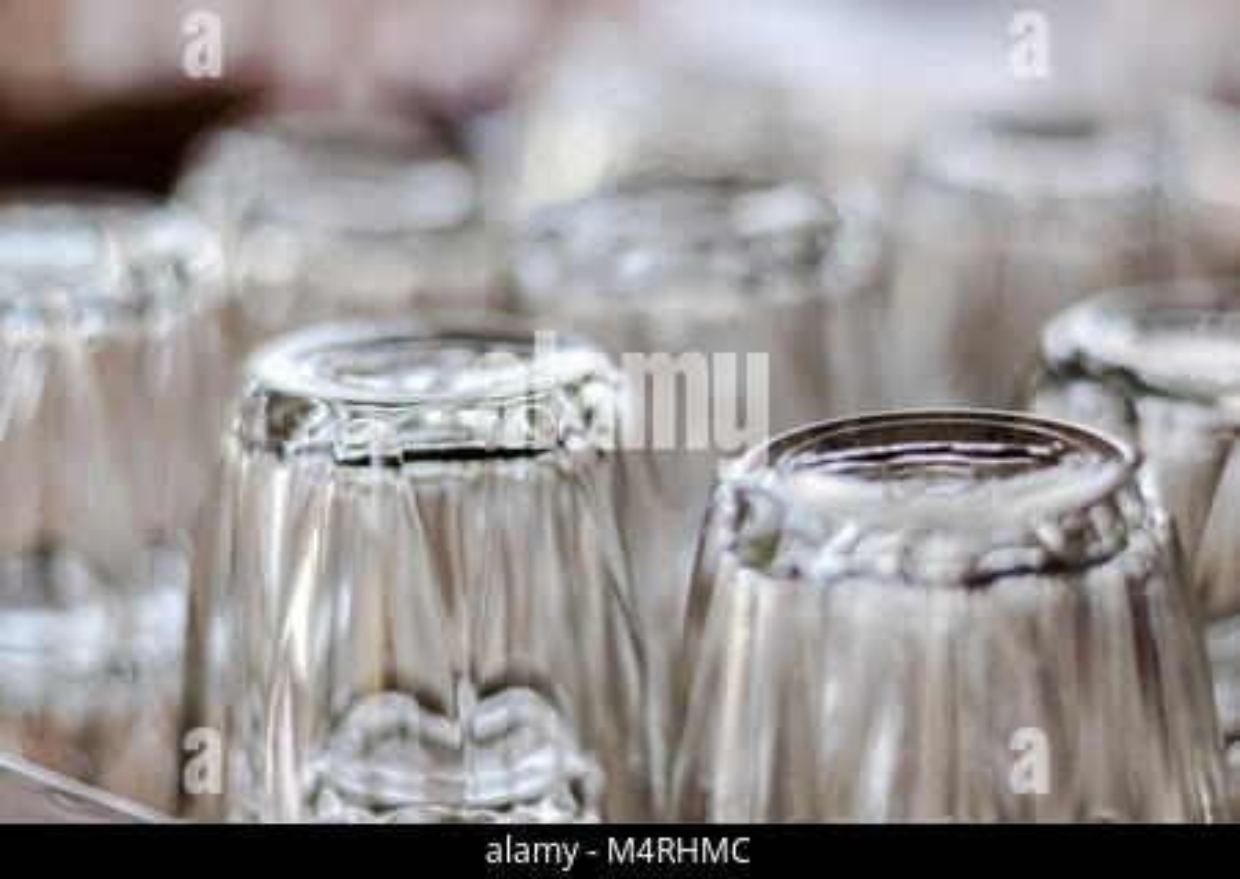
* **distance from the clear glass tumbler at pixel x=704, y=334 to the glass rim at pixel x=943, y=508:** 17.7 cm
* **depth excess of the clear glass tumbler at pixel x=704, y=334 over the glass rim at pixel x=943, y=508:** 17.3 cm
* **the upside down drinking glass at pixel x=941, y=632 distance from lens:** 35.3 cm
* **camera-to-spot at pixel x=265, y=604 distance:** 40.3 cm
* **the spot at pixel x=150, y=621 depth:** 51.8 cm
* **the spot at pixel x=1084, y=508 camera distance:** 35.2 cm
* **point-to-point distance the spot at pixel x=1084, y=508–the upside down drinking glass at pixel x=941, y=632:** 2.4 cm
